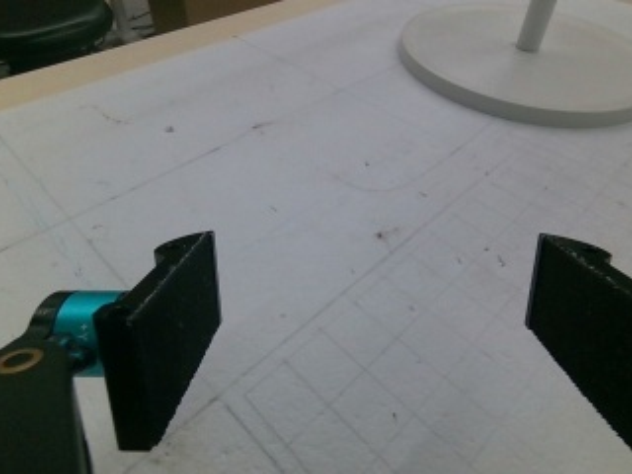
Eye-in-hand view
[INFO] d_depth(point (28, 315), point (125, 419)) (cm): 10.9
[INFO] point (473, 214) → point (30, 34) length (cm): 101.6
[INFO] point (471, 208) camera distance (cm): 23.1
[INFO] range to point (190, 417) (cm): 15.2
